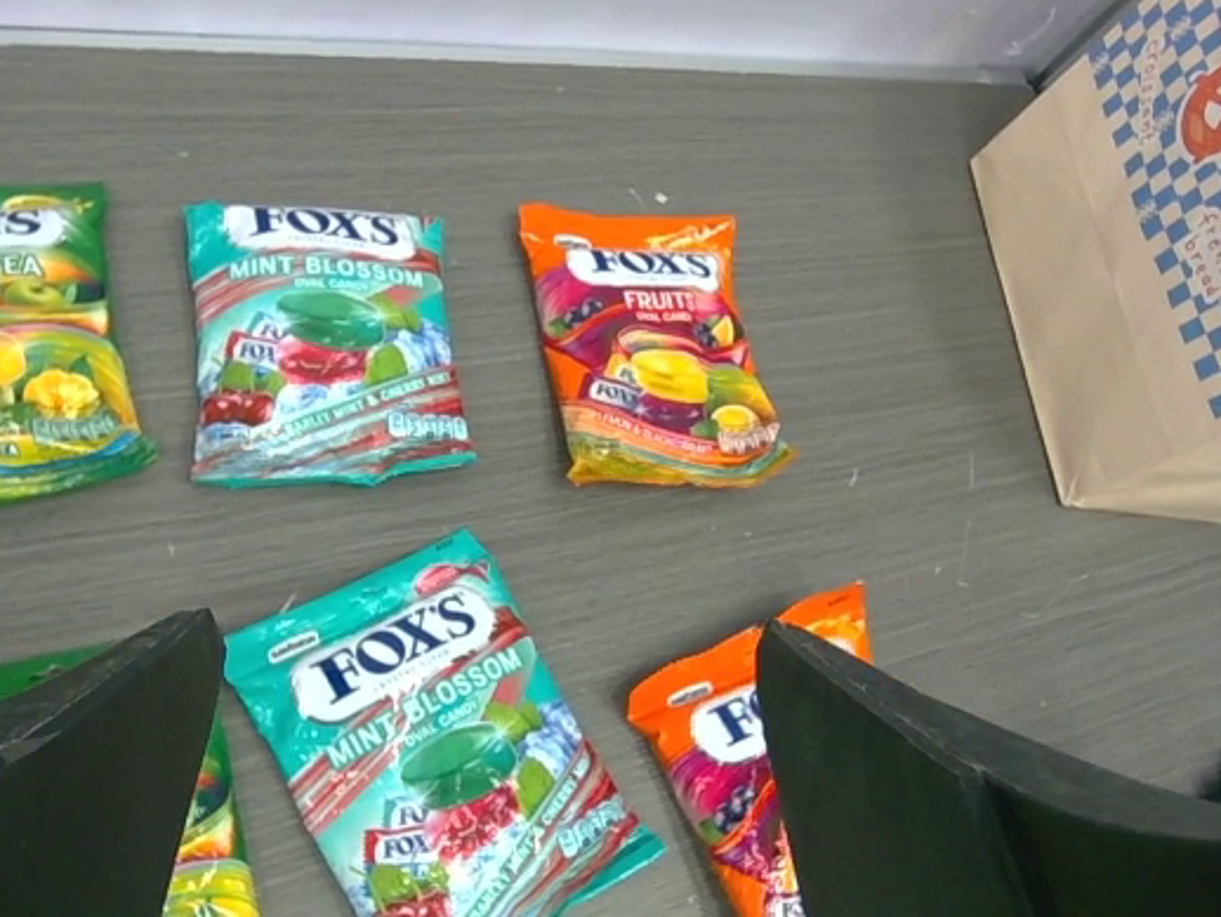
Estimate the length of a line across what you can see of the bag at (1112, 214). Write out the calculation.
Physical span ≈ 30.2 cm
Edges: (1112, 29), (1112, 508)
Span in the image = 508 − 29 = 479 px
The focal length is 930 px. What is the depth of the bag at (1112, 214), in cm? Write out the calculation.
Depth = focal length × physical span ÷ span in the image = 930 × 30.2 ÷ 479 = 58.6 cm
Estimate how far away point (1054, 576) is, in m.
0.568
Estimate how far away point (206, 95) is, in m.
0.505
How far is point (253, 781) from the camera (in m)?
0.390
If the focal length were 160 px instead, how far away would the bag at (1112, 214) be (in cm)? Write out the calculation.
Depth = focal length × physical span ÷ span in the image = 160 × 30.2 ÷ 479 = 10.1 cm
